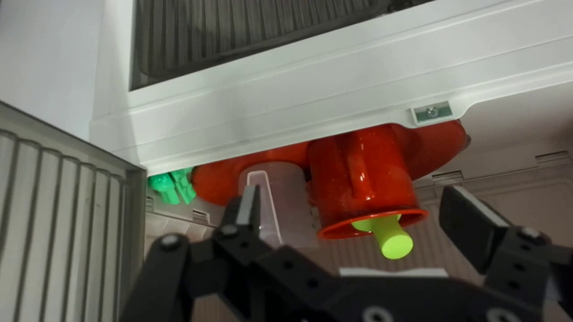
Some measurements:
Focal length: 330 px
(1) What distance is the handle at column 359, row 173 from the camera at in m? Number only.
Solution: 0.240
(2) Along the viewing direction, how far away is point column 26, row 144 in m? Number only.
Solution: 0.146
(3) How far does the camera sit from point column 329, row 294 in m? Number only.
Solution: 0.080
(4) In this image, is point column 155, row 264 over 0.049m away from the camera? Answer yes or no.
Solution: Yes.
